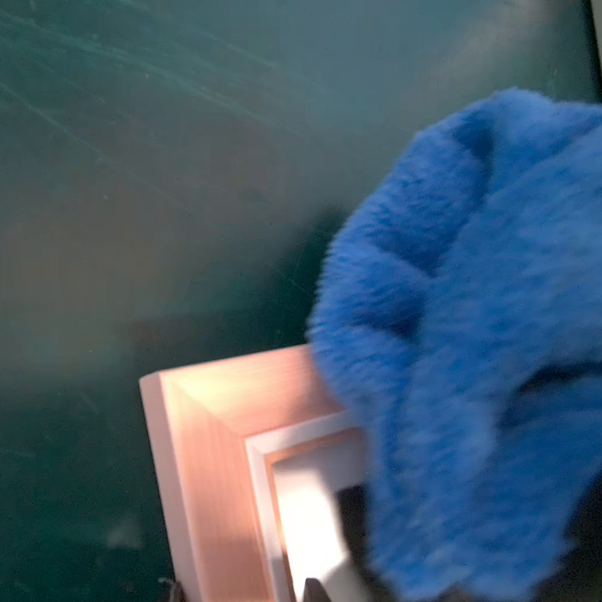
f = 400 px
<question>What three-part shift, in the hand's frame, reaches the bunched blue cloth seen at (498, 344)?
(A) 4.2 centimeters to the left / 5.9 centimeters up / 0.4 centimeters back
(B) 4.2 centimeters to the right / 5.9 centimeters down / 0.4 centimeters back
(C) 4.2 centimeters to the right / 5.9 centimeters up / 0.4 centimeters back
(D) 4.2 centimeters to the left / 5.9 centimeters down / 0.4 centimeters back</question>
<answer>C</answer>
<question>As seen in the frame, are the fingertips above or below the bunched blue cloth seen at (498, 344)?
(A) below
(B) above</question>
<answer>A</answer>
